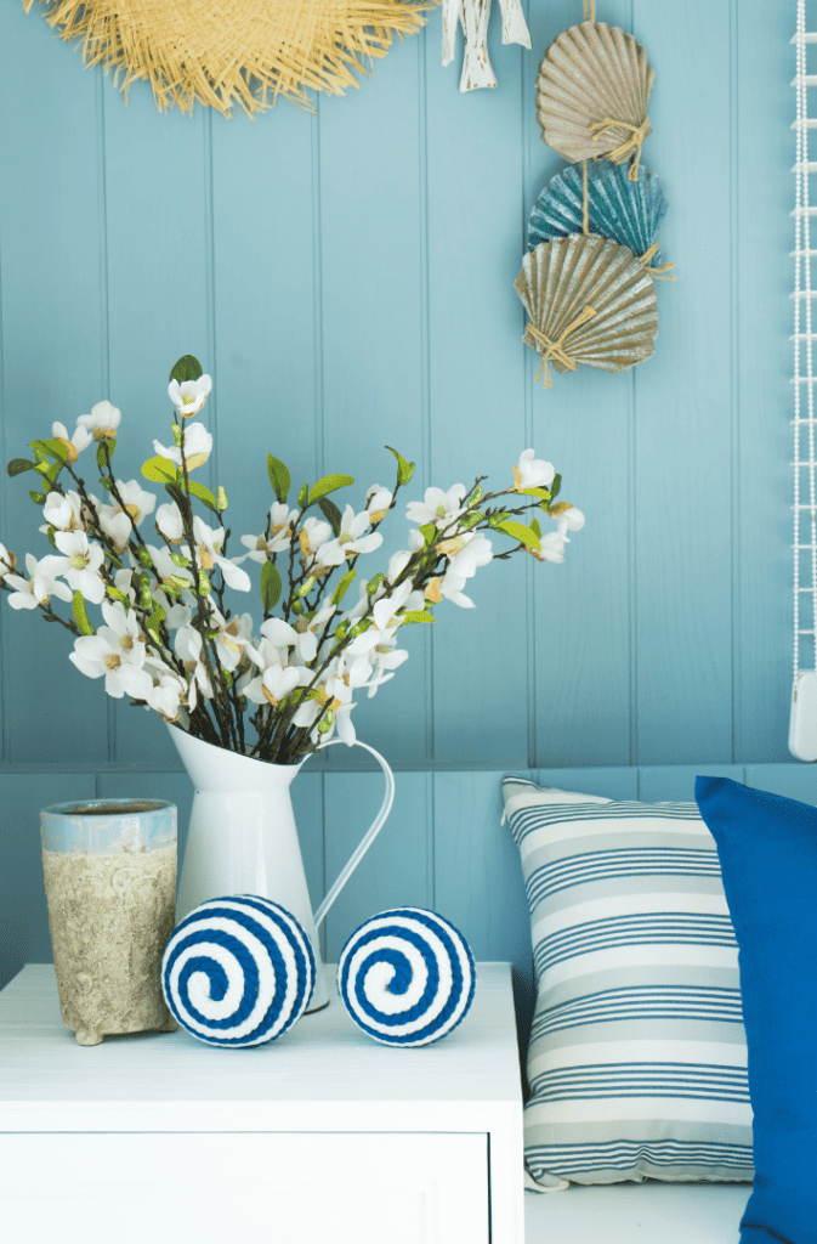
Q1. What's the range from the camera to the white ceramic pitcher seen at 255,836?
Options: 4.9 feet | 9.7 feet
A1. 4.9 feet

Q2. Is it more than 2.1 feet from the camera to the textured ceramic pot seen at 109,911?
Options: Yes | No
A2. Yes

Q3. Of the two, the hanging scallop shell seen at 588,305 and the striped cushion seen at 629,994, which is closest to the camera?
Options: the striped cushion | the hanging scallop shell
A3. the striped cushion

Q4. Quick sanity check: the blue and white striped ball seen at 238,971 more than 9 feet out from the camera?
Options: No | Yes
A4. No

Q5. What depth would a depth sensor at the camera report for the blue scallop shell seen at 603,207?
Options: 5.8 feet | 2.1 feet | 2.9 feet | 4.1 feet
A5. 5.8 feet

